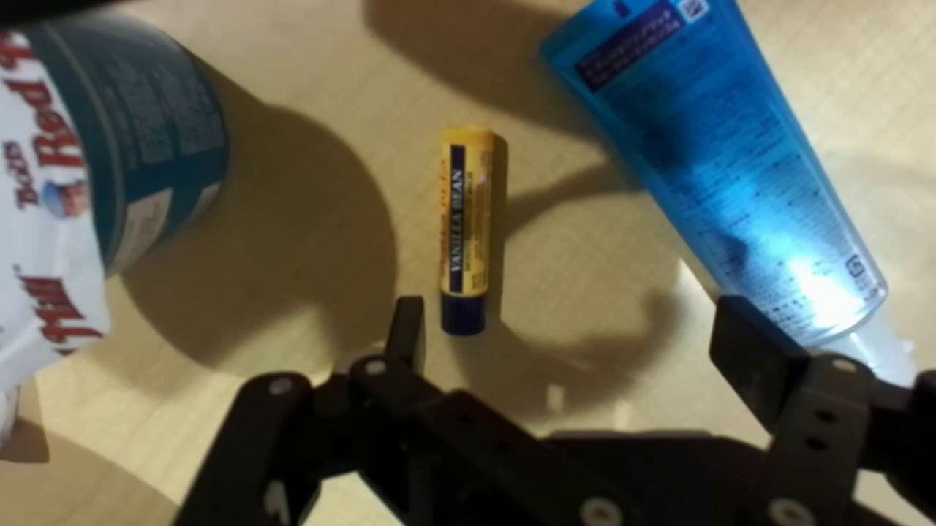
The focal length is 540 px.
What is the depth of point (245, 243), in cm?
18.6
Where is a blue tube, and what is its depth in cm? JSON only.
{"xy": [720, 171], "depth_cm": 15.5}
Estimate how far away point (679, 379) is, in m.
0.198
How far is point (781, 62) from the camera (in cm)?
16.3
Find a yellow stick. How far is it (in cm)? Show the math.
Position in the image: (466, 226)
Edges: (460, 335), (468, 127)
Span in the image = √((468 − 460)² + (335 − 127)²) = 208 px
Actual span ≈ 6.7 cm
Distance from the camera = focal length × actual span / span in the image = 540 × 6.7 / 208 = 17.4 cm
